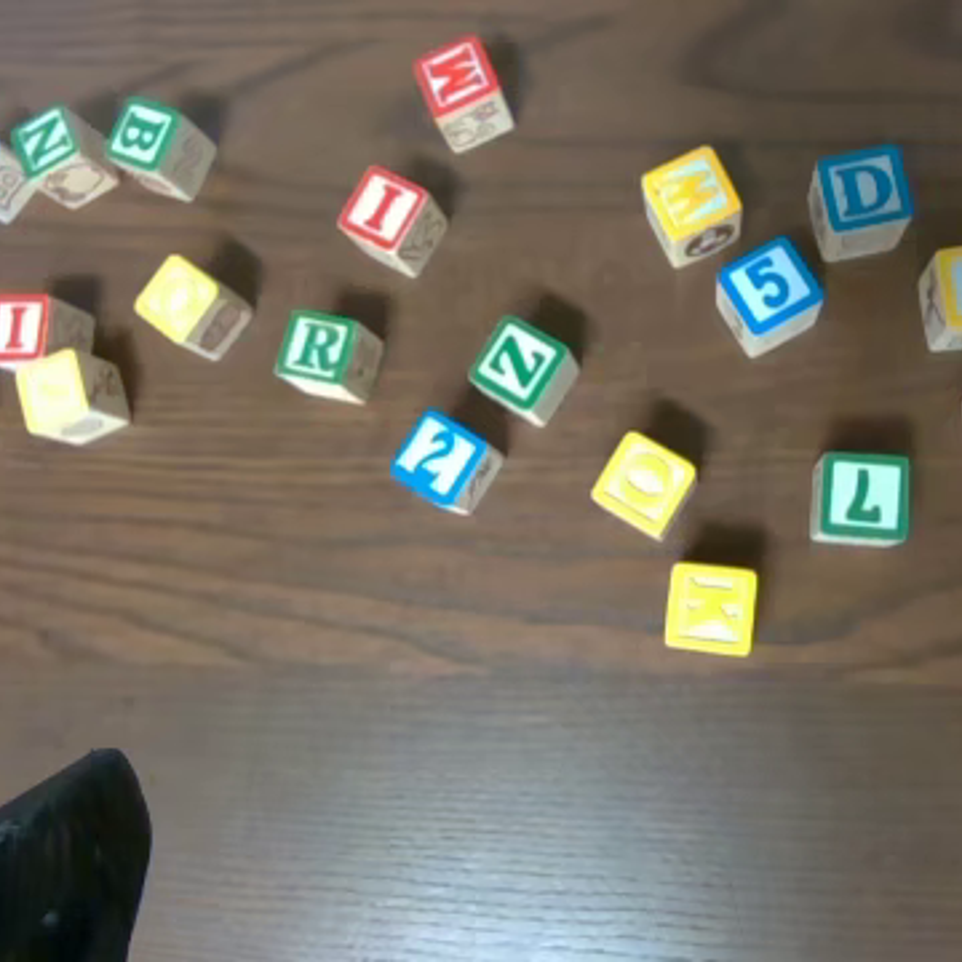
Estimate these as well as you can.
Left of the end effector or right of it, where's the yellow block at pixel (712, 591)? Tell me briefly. right
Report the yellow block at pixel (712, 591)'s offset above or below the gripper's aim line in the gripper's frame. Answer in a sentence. Go 9.5 centimeters down.
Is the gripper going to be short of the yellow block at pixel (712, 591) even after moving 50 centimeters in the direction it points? no
